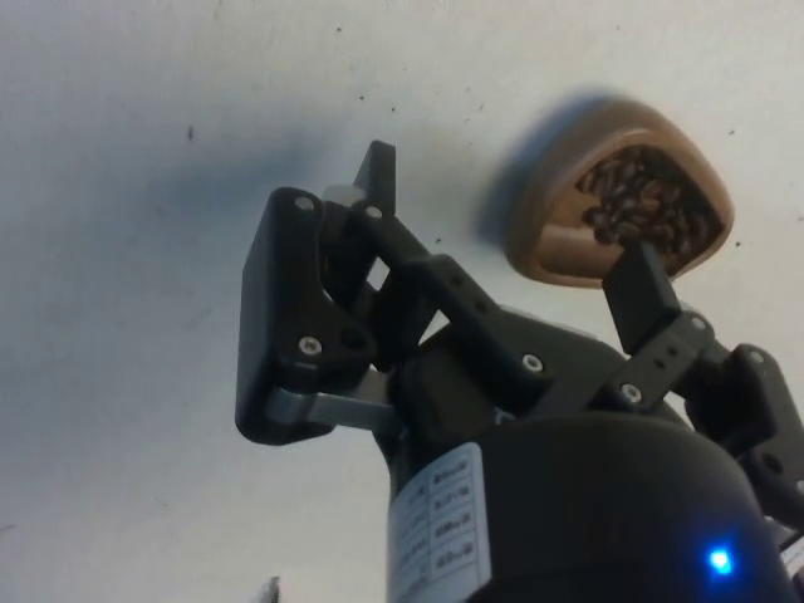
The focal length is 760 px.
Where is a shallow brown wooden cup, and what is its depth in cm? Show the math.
Pixel: (621, 179)
Edges: (549, 282), (690, 141)
Size in pixels = √((690 − 549)² + (282 − 141)²) = 199 px
Physical size ≈ 7.1 cm
Distance = focal length × physical size ÷ size in pixels = 760 × 7.1 ÷ 199 = 27.1 cm
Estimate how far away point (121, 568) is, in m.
0.423
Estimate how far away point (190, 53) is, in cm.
23.6
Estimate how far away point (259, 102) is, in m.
0.251
